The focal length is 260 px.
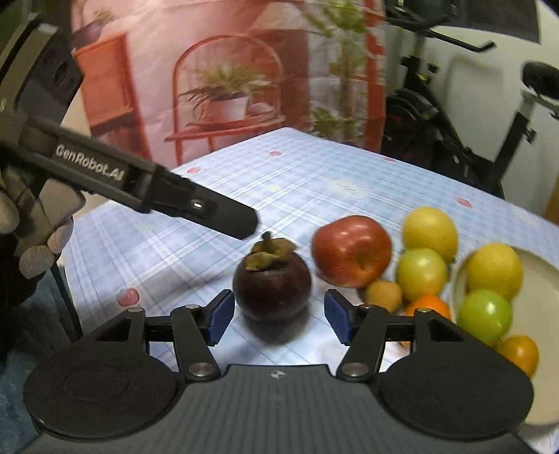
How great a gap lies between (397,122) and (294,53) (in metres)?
0.61

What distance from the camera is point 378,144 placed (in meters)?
1.16

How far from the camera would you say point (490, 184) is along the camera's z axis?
2.460ft

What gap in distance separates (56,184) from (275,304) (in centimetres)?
14.5

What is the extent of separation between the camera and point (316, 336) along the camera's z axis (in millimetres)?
185

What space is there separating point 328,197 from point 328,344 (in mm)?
215

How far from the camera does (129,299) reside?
0.719 ft

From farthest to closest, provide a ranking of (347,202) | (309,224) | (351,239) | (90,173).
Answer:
(347,202), (309,224), (351,239), (90,173)

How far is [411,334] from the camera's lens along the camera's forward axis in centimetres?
8.0

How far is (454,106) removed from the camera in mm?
1012

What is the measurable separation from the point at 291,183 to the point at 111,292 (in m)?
0.28

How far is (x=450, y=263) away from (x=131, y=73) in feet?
3.22

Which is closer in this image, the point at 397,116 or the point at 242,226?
the point at 242,226

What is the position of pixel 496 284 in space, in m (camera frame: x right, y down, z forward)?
(0.169, 0.040, 0.145)

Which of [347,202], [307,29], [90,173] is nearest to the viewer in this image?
[90,173]

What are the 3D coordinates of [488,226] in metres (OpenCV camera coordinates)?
(0.291, -0.009, 0.272)

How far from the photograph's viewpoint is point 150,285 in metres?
0.23

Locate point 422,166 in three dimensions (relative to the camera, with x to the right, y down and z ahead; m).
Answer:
(0.691, -0.314, 1.073)

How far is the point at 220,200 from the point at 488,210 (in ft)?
1.29

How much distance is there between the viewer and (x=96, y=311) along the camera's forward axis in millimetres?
205

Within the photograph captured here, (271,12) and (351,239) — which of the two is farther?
(271,12)

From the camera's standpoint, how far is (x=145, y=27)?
58.6cm

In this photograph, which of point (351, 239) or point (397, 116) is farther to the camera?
point (397, 116)
